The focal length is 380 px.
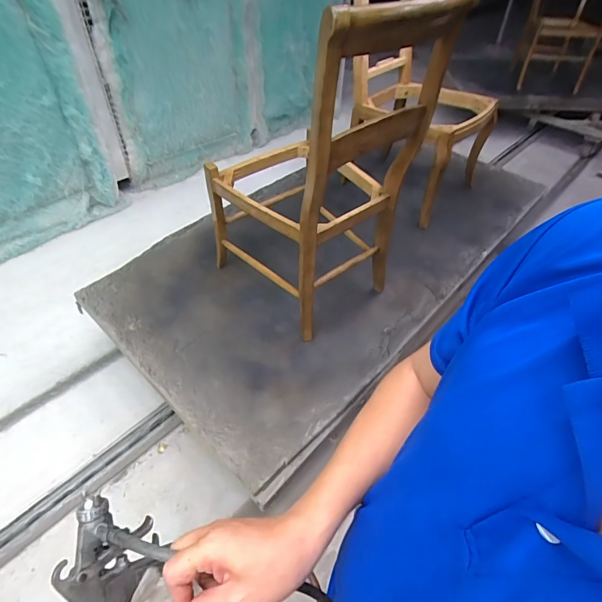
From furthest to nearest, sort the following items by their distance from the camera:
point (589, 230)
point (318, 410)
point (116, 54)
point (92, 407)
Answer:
1. point (116, 54)
2. point (92, 407)
3. point (318, 410)
4. point (589, 230)

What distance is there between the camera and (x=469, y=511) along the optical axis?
0.775 ft

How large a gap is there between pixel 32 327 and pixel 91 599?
5.628ft

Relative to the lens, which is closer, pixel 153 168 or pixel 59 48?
pixel 59 48

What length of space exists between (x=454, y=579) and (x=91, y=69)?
235.0 cm

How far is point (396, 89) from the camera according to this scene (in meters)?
1.78

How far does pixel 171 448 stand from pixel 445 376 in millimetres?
1343

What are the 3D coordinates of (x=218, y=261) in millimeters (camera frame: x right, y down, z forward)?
(-309, -150, 1425)

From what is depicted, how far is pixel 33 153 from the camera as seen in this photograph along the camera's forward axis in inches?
72.98

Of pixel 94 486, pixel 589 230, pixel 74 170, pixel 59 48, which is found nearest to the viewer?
pixel 589 230

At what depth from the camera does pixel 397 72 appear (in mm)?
1782

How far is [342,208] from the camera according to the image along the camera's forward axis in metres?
1.79

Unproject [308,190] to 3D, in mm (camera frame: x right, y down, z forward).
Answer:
(17, -271, 929)

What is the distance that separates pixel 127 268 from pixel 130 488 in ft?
2.54

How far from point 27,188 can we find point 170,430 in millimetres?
1472

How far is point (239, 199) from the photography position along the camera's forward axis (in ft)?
3.64

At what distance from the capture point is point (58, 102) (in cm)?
180.5

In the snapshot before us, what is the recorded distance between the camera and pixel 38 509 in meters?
1.23

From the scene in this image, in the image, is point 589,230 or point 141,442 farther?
point 141,442

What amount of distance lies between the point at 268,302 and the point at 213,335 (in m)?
0.23

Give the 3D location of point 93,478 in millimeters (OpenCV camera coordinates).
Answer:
(-702, 598, 1319)

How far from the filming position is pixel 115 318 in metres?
1.33

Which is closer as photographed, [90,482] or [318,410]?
[318,410]
